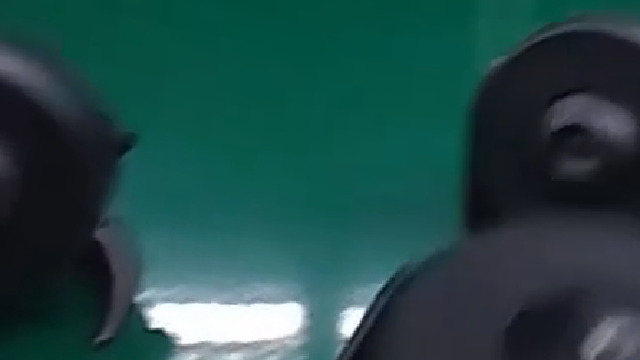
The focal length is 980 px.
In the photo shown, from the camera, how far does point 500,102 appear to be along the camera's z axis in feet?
1.40

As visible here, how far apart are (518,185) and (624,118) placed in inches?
2.14

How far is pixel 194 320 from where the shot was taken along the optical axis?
581 mm

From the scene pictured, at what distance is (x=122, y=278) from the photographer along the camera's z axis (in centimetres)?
48.6

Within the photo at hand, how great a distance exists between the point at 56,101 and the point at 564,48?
21.5 centimetres

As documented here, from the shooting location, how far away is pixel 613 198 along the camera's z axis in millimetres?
399

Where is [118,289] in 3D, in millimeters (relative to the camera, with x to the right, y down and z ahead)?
(-96, 52, 482)

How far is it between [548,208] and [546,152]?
0.079 ft

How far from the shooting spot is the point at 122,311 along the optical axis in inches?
18.90

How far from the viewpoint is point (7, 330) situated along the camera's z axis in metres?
0.54

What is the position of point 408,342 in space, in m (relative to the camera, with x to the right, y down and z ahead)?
(0.020, 0.037, 0.224)

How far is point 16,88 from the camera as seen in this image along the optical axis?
0.41m

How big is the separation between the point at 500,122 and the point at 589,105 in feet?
0.13

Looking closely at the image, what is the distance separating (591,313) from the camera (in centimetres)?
21.4

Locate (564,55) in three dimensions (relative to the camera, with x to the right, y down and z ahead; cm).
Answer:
(10.4, -5.3, 40.8)

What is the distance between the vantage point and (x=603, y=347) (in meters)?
0.21
